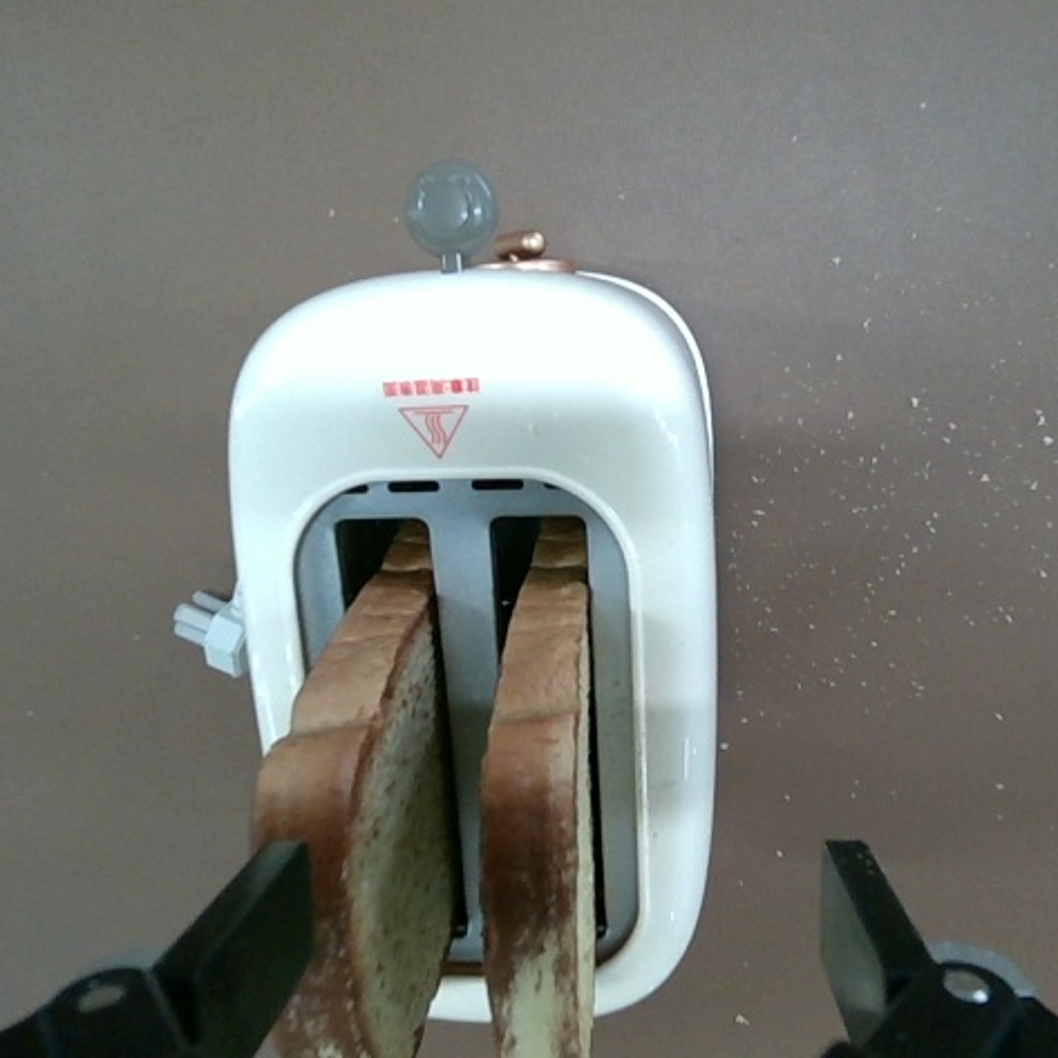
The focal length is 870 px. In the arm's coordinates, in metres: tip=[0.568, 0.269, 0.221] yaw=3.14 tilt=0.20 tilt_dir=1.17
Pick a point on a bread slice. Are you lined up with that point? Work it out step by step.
Bread slice: at (537, 846)
Going straight down, the gripper lands at: (568, 858)
Offset right in the picture: about -0.005 m
Offset up in the picture: about 0.004 m
Picture right, in the arm's axes = (cos(yaw), sin(yaw)) = (cos(3.14), sin(3.14)) = (-1.000, 0.002)
Picture up, in the arm's axes = (-sin(yaw), cos(yaw)) = (-0.002, -1.000)
Move = offset right * picture right + offset up * picture up = -0.005 * (-1.000, 0.002) + 0.004 * (-0.002, -1.000) = (0.005, -0.004) m
Target = tip + move = (0.568, 0.269) + (0.005, -0.004) = (0.573, 0.265) m
Distance to move = sqrt(0.005^2 + (-0.004)^2) = 0.006 m
Lined up (within 0.02 m)? 0.006 < 0.02, so yes
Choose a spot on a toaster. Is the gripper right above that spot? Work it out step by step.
Toaster: at (468, 399)
Going straight down, the gripper lands at: (568, 858)
Offset right in the picture: about -0.031 m
Offset up in the picture: about 0.079 m
Picture right, in the arm's axes = (cos(yaw), sin(yaw)) = (cos(3.14), sin(3.14)) = (-1.000, 0.002)
Picture up, in the arm's axes = (-sin(yaw), cos(yaw)) = (-0.002, -1.000)
Move = offset right * picture right + offset up * picture up = -0.031 * (-1.000, 0.002) + 0.079 * (-0.002, -1.000) = (0.031, -0.079) m
Target = tip + move = (0.568, 0.269) + (0.031, -0.079) = (0.599, 0.190) m
Distance to move = sqrt(0.031^2 + (-0.079)^2) = 0.085 m
Lined up (within 0.02 m)? 0.085 >= 0.02, so no
